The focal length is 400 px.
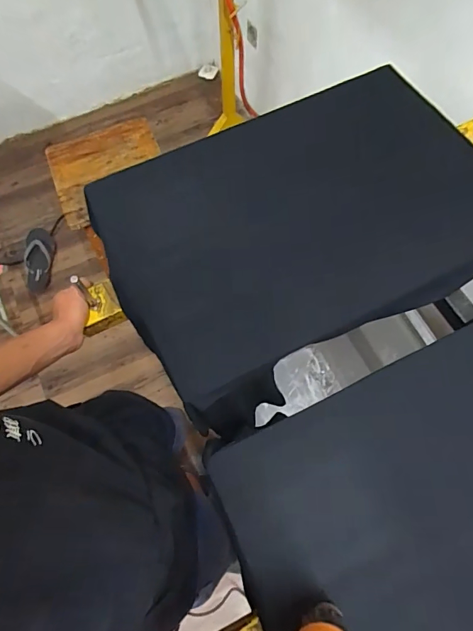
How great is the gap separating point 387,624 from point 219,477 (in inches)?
9.33

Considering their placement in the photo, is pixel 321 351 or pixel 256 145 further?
pixel 321 351

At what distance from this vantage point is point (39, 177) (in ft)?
5.45

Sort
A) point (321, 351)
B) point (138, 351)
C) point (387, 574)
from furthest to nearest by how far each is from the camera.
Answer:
point (138, 351) > point (321, 351) > point (387, 574)

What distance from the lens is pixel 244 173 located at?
25.23 inches

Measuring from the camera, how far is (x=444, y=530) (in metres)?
0.48

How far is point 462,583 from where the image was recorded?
45.4 cm

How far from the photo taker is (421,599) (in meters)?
0.45

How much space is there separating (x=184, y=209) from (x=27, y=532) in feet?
1.63

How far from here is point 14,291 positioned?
1.52m

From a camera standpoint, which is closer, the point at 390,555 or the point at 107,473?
the point at 107,473

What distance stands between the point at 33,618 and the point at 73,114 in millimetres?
2067

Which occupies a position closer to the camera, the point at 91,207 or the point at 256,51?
the point at 91,207

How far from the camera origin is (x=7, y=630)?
0.21 m

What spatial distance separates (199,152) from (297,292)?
30.5 cm

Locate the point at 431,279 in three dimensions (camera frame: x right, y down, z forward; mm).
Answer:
(276, -52, 581)

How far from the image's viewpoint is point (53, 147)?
1134mm

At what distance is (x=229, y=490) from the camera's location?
480mm

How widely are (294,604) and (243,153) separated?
62.4cm

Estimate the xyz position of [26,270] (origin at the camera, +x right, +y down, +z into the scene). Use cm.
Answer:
(-82.0, -17.7, 153.7)

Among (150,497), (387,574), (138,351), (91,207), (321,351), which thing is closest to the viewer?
(150,497)

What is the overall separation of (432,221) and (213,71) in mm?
1786

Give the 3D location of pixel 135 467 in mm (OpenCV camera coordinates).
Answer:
(-109, 163, 423)
